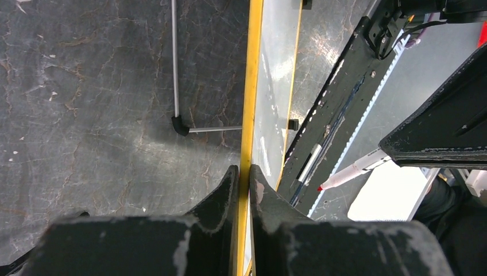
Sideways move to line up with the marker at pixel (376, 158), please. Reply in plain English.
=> From here, 3.3in to the right.
